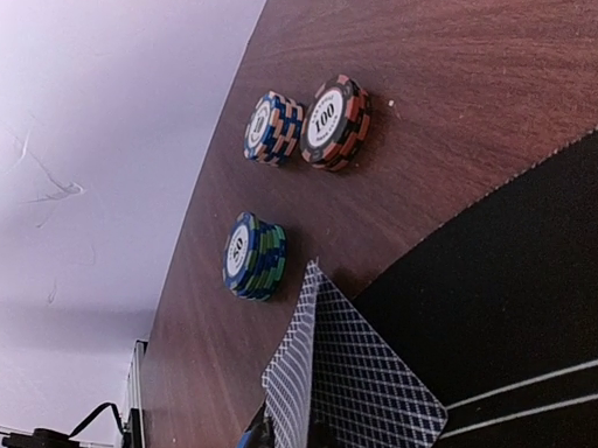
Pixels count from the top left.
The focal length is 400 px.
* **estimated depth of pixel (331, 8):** 21 cm
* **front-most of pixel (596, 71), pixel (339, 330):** pixel (596, 71)
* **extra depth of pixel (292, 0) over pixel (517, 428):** 21 cm
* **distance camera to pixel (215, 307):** 26 cm
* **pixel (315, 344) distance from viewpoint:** 13 cm
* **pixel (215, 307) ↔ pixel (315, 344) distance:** 14 cm
